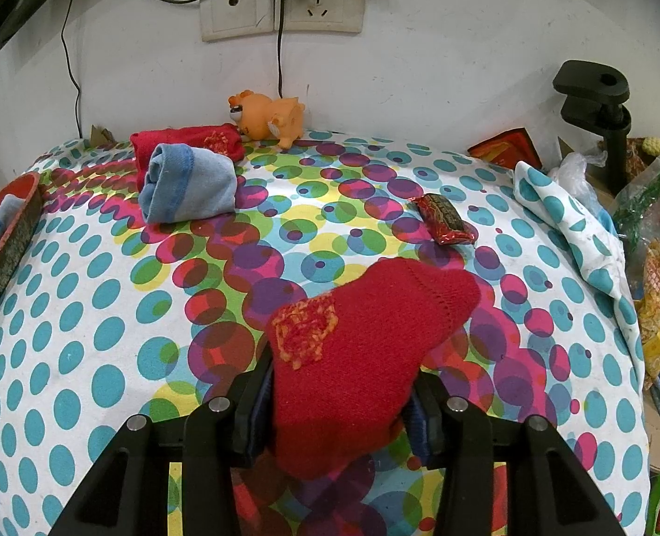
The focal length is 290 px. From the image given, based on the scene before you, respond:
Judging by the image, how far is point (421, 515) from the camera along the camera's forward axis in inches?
3.06

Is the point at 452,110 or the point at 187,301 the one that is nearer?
the point at 187,301

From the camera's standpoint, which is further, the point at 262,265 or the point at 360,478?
the point at 262,265

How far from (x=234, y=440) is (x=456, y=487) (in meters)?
0.057

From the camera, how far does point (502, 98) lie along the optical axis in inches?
8.53

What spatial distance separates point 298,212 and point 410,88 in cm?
17.8

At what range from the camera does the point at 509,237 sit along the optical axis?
0.611ft

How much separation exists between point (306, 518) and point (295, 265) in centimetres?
12.9

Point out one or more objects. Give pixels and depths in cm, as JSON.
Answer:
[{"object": "orange toy animal", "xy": [269, 117], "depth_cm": 23.7}, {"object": "rolled blue sock", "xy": [187, 184], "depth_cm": 16.2}, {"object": "red sock", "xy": [360, 352], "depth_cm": 8.1}, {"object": "small red wrapped packet", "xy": [446, 219], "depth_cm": 16.4}]

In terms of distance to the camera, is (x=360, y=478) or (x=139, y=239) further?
(x=139, y=239)

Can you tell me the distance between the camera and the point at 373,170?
234 millimetres

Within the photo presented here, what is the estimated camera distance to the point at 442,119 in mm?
254

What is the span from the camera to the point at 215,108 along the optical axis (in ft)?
0.923

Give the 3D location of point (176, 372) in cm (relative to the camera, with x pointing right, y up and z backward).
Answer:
(-7.4, -4.9, -11.7)

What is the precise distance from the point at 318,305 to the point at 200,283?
91 mm

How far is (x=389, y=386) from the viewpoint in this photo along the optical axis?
0.078 metres

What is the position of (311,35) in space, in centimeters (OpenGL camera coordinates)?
(-1.9, 22.4, -20.9)

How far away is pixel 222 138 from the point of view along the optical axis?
0.216 meters
